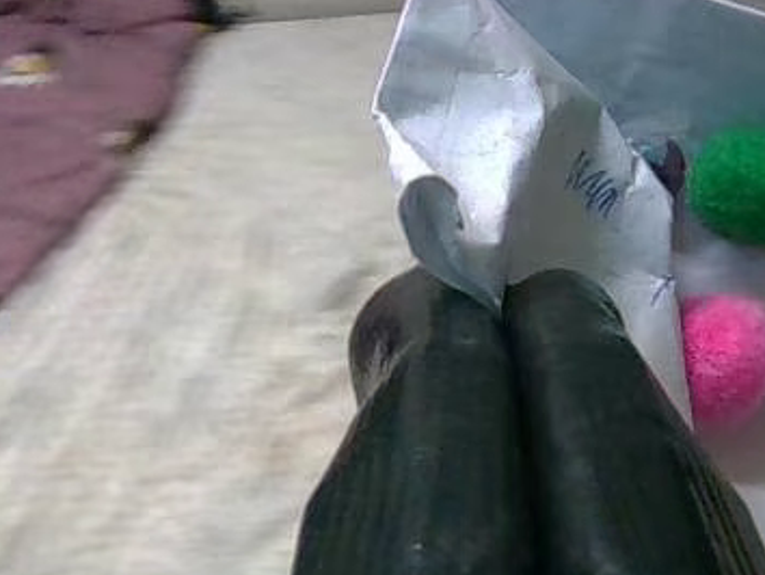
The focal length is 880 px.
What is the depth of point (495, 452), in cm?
6.5
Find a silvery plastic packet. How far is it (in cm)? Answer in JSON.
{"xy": [528, 70], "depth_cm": 11.1}
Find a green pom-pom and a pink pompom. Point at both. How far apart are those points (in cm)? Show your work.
Green pom-pom: at (759, 193), depth: about 13.0 cm
Pink pompom: at (735, 351), depth: about 13.0 cm
Gap in the image plane: about 2.4 cm
Depth gap = 13.0 - 13.0 = 0.0 cm
Straight-line distance = sqrt(gap in the image plane^2 + depth gap^2) = sqrt(2.4^2 + 0.0^2) = 2.4 cm
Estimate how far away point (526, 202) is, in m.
0.105
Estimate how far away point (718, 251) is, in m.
0.134
